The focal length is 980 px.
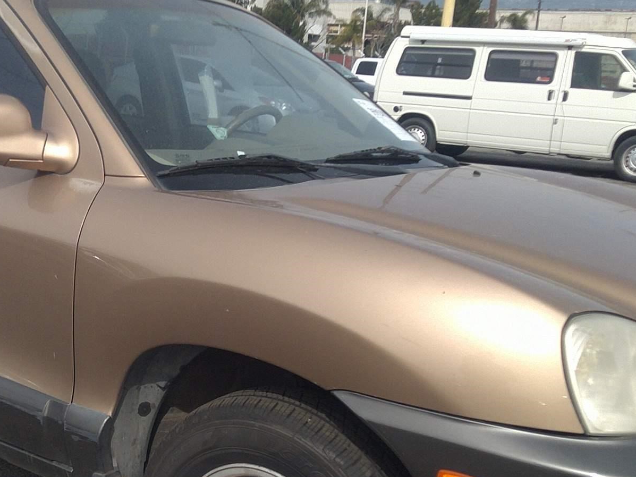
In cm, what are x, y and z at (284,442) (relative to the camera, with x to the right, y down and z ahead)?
(-7, 45, 215)

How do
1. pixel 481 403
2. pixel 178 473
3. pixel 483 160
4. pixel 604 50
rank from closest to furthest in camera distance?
pixel 481 403 < pixel 178 473 < pixel 604 50 < pixel 483 160

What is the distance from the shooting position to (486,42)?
16221mm

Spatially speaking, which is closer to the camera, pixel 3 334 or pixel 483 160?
pixel 3 334

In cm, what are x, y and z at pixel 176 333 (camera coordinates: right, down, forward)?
(-34, 23, 231)

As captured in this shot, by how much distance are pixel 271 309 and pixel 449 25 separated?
27.5 metres

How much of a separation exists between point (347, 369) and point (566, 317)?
451 mm

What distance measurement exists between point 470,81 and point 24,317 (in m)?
14.4

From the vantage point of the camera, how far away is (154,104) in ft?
9.27

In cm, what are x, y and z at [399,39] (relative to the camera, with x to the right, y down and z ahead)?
(131, -326, 1676)

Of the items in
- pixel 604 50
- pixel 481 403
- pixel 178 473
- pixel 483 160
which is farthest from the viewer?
pixel 483 160

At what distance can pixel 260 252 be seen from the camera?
223 cm

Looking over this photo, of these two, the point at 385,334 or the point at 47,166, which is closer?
the point at 385,334

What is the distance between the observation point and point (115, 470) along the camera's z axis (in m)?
2.51

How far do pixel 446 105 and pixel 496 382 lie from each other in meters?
14.9

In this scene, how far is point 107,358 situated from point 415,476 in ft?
2.83

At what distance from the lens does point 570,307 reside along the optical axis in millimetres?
2068

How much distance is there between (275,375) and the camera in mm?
2328

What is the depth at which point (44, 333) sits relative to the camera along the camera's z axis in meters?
2.54

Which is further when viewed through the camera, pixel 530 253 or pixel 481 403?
pixel 530 253

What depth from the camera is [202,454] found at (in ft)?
7.47

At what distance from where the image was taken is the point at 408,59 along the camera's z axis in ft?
55.4

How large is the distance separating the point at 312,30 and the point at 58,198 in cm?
4959
